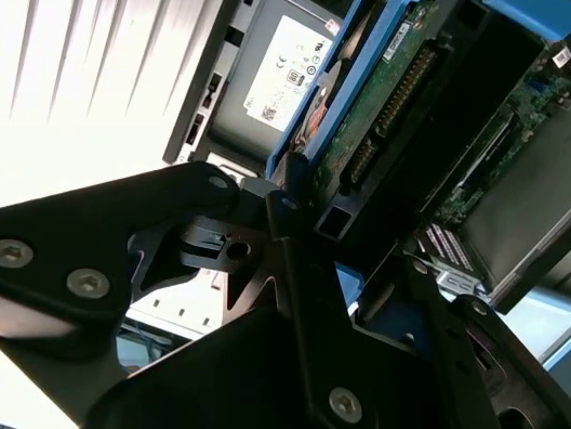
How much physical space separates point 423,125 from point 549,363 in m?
0.72

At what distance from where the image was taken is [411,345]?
0.10 meters

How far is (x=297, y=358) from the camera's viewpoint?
0.235ft

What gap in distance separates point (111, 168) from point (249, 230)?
48.4cm

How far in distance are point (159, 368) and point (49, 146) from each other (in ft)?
1.79

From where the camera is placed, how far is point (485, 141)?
422mm

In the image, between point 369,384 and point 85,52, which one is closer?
point 369,384

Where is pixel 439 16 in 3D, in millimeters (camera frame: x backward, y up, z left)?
(-103, 48, -37)

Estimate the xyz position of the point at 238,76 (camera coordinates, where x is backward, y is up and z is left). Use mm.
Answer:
(-327, 104, 35)

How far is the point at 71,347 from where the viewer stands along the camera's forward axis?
0.222 feet

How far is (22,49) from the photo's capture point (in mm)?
475

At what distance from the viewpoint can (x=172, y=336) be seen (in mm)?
1453

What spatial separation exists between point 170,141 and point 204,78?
0.06m

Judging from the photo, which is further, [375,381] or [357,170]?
[357,170]

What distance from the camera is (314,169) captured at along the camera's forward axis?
0.15 metres

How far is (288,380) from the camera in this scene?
0.07 meters

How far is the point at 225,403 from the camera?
0.06m

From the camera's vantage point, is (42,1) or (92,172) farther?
(92,172)

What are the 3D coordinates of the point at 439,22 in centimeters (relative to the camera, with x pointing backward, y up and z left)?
(-10.1, 4.6, -3.7)

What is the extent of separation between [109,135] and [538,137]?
0.50 meters

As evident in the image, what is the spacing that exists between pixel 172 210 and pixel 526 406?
9.3 centimetres

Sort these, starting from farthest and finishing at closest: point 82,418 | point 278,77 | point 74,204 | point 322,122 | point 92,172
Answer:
point 92,172, point 278,77, point 322,122, point 74,204, point 82,418

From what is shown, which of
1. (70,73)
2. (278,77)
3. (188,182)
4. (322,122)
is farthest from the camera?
(70,73)
